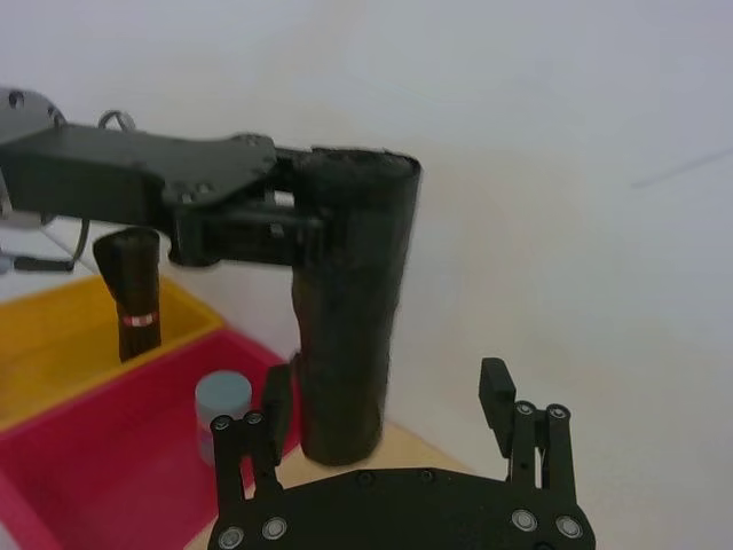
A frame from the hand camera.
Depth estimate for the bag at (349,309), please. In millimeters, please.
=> 167
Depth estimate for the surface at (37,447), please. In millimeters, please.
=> 362
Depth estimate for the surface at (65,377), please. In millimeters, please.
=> 484
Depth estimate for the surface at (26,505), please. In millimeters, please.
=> 300
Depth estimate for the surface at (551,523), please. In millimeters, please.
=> 99
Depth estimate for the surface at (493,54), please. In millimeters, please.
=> 286
